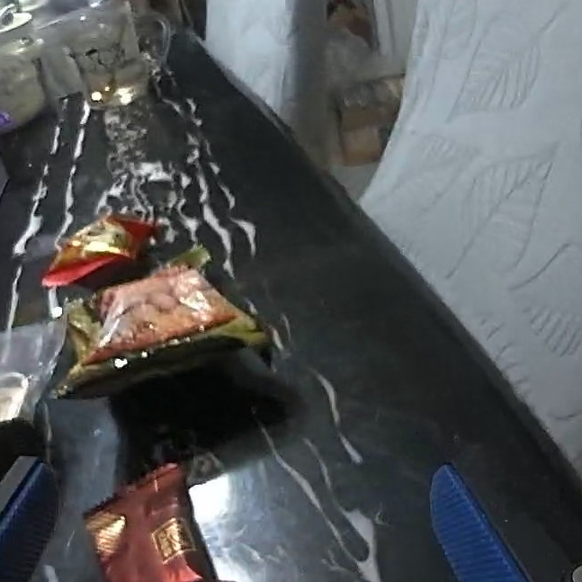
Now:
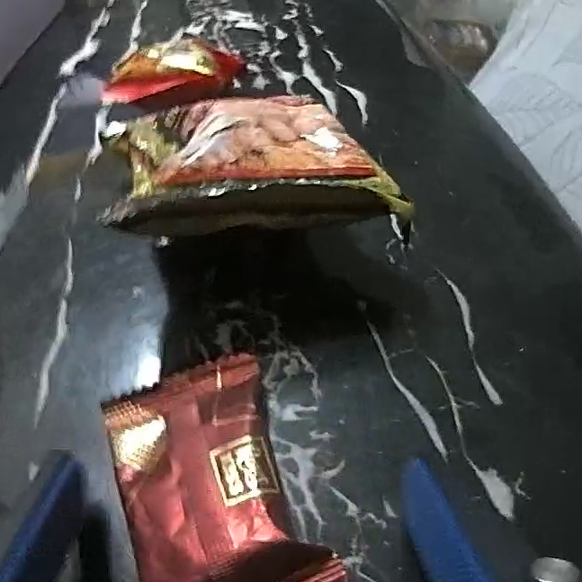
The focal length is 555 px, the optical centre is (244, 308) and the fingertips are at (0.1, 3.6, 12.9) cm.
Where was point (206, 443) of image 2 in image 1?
[149, 527]
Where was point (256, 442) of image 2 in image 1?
[179, 521]
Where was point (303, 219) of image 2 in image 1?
[190, 363]
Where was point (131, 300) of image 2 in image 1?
[94, 439]
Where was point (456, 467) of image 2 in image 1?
[328, 513]
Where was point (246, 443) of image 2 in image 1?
[172, 522]
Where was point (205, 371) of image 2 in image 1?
[146, 481]
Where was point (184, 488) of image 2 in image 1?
[138, 558]
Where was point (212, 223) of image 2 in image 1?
[129, 380]
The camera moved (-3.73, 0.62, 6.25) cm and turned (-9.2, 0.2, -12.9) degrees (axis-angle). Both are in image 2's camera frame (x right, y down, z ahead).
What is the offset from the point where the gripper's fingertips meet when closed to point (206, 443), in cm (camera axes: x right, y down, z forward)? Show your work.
Same point in image 1: (149, 527)
Lens distortion: too large to triangulate
Estimated depth ~ 12.3 cm
Right of the camera = (x - centre x) * depth / focal length = (206 - 244) * 12.3 / 555 = -0.8 cm
Down from the camera = (y - centre y) * depth / focal length = (443 - 308) * 12.3 / 555 = 3.0 cm
From the fingertips = (right, down, depth) - fingertips = (-0.8, 3.0, 12.3) - (0.1, 3.6, 12.9) = (-0.9, -0.6, -0.6) cm
Between the fingers? yes
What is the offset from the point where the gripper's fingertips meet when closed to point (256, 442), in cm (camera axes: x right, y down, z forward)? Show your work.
Same point in image 1: (179, 521)
Lens distortion: too large to triangulate
Estimated depth ~ 12.1 cm
Right of the camera = (x - centre x) * depth / focal length = (256 - 244) * 12.1 / 555 = 0.3 cm
Down from the camera = (y - centre y) * depth / focal length = (442 - 308) * 12.1 / 555 = 2.9 cm
From the fingertips = (right, down, depth) - fingertips = (0.3, 2.9, 12.1) - (0.1, 3.6, 12.9) = (0.2, -0.7, -0.8) cm
Between the fingers? yes
